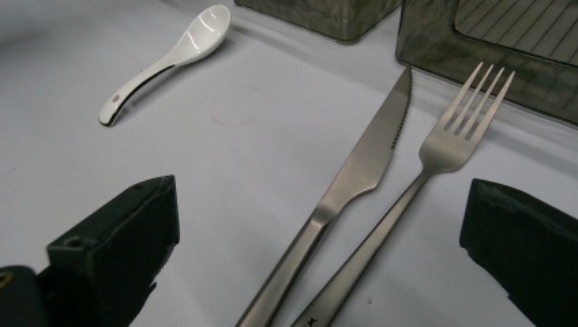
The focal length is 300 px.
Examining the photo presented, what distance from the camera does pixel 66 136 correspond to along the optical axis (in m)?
0.21

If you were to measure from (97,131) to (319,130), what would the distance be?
0.527 feet

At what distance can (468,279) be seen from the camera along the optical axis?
120mm

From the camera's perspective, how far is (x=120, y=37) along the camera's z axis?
290mm

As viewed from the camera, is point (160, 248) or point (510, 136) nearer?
point (160, 248)

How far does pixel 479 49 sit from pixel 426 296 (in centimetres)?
13.4

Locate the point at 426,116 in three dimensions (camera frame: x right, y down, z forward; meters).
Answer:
(0.080, -0.028, 0.172)

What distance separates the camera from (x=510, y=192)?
70 mm

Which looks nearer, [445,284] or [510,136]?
[445,284]

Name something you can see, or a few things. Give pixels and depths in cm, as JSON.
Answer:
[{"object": "fork", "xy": [445, 153], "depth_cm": 15.4}, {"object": "knife", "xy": [355, 184], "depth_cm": 15.2}]

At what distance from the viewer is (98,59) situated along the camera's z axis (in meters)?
0.27

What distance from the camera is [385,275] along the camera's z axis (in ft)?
0.41

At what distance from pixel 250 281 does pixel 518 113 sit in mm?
171

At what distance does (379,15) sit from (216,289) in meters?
0.22

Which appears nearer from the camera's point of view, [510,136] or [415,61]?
[510,136]

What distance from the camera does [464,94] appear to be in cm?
16.9

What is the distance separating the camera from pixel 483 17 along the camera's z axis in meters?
0.21

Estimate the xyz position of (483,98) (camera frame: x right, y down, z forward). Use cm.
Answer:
(10.7, -3.6, 16.1)
